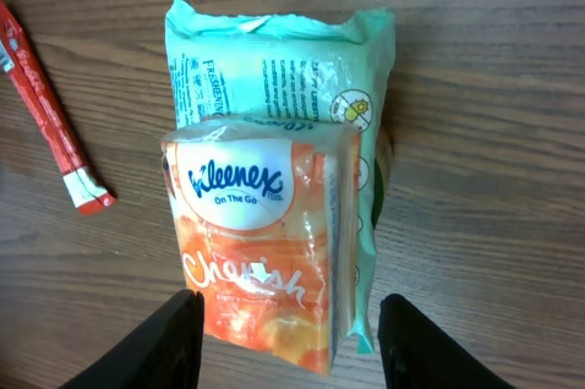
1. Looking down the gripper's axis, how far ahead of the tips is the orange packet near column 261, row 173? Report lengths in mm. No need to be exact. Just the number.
19
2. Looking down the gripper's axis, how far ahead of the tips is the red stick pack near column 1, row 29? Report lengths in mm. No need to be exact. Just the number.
212
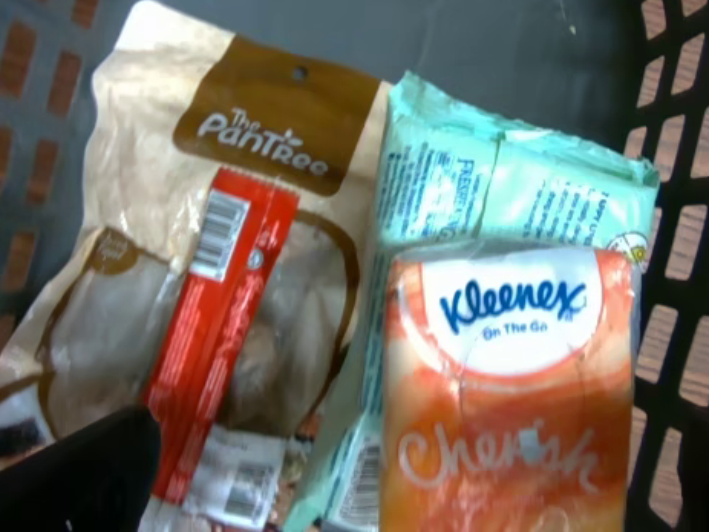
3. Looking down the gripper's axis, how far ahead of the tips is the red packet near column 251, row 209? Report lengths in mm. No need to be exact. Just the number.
112
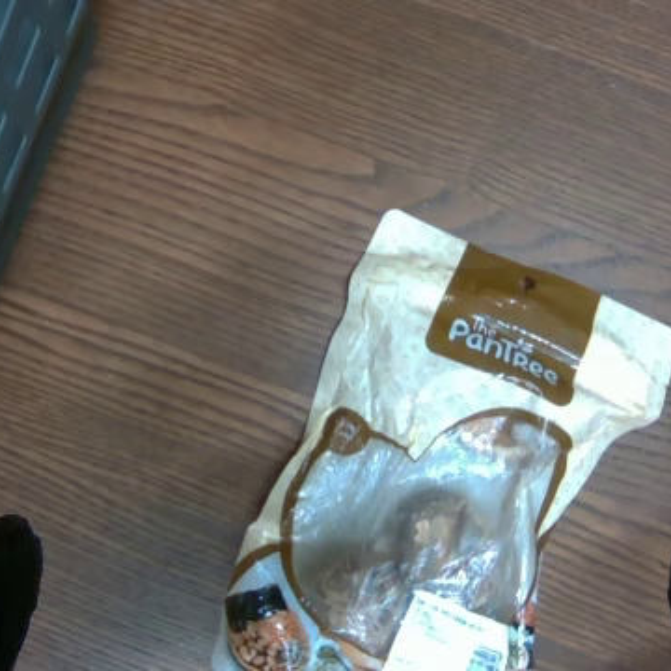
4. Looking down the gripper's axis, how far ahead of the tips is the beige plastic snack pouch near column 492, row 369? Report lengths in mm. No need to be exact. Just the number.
162
